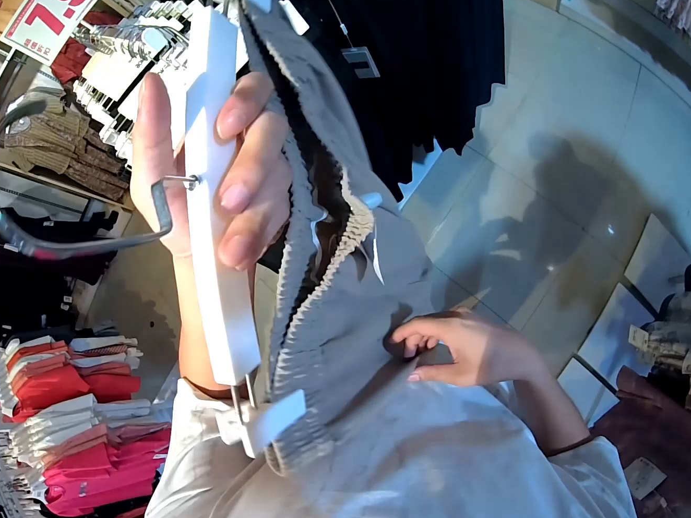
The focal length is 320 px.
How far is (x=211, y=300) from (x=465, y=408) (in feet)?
0.996

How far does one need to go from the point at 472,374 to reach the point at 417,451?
0.099 m

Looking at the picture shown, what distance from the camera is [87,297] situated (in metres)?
2.094

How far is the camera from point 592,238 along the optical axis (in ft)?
3.760

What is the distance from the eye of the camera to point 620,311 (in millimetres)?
1037

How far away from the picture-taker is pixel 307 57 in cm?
20.4

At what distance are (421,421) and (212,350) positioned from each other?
0.805 ft

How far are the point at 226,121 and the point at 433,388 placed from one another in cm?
34.2

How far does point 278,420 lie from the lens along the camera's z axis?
182mm

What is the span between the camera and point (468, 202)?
4.468ft

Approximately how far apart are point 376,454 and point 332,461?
4.1 centimetres

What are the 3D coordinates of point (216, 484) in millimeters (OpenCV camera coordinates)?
(-105, 187, 202)

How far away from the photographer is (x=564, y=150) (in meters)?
1.247

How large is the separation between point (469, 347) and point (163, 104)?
0.321 m

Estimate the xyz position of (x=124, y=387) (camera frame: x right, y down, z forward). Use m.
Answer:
(-1.001, 0.586, 1.128)

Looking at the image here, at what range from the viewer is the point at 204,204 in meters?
0.135

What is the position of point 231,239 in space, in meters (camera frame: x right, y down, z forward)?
(-0.051, -0.009, 0.138)

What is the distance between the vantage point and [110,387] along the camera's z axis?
1002mm
